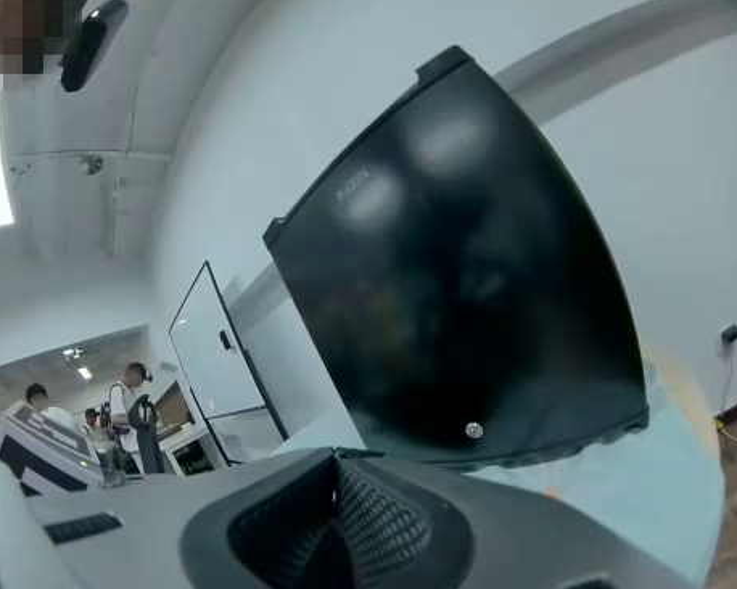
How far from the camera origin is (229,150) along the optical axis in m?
1.184

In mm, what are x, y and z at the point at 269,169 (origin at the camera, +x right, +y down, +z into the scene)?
(-452, -609, 1050)

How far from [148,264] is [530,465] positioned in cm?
360.1

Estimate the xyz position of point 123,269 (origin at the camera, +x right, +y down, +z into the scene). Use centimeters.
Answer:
(-306.7, -43.3, 217.9)

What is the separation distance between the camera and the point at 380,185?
11.04 inches

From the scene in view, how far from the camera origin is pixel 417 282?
0.280 m

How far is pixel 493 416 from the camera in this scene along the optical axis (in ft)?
0.825

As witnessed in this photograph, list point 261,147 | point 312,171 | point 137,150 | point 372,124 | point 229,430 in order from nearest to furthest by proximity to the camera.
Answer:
point 372,124 < point 312,171 < point 261,147 < point 137,150 < point 229,430

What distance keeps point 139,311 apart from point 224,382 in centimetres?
210.1

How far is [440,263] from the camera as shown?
264 millimetres

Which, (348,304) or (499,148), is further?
(348,304)

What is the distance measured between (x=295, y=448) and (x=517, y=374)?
2.203 feet

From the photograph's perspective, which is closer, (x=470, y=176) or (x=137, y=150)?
(x=470, y=176)

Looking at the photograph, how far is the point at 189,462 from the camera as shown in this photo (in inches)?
85.14

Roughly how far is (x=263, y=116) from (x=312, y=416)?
67.66 inches

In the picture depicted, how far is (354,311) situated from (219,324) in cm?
121.0

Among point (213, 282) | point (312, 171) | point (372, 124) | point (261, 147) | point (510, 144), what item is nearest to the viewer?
point (510, 144)

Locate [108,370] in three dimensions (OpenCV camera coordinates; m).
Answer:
(-5.144, 1.374, 3.039)

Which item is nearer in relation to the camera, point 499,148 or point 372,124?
point 499,148

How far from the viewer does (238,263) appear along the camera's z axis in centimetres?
127.4

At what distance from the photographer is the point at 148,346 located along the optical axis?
2.640 m

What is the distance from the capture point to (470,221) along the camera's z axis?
24.2 cm

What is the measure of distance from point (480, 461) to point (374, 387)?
0.583ft
